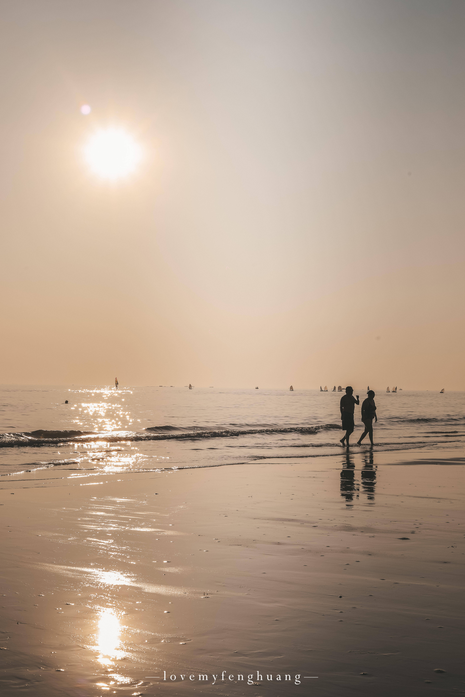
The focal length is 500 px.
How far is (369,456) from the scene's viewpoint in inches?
794

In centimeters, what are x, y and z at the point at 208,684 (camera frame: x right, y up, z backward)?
(-16, -231, -342)

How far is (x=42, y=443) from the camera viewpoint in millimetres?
25250

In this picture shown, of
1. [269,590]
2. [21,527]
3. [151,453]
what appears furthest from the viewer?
[151,453]

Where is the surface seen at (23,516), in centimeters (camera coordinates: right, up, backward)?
(-374, -301, -891)

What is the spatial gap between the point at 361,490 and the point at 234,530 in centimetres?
522

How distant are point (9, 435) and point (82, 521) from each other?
2229 cm

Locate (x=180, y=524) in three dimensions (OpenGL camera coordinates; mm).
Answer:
(-862, -2944, -8328)

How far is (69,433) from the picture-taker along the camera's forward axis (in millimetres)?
31672

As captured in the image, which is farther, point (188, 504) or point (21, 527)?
point (188, 504)

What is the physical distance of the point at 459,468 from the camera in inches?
639

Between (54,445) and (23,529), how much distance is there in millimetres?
18345

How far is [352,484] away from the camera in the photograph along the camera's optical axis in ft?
42.8

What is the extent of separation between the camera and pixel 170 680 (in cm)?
345

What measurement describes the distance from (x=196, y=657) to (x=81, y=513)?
605 centimetres

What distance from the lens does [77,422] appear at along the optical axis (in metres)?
43.8

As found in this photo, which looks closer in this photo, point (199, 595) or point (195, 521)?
point (199, 595)

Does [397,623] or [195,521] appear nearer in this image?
[397,623]

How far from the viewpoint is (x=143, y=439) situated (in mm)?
28500

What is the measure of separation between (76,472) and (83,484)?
8.57ft

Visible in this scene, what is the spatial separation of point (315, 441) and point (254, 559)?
23.0 metres

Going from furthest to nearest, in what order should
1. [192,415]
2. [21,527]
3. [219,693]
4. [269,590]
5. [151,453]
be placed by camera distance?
1. [192,415]
2. [151,453]
3. [21,527]
4. [269,590]
5. [219,693]

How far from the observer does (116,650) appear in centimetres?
383
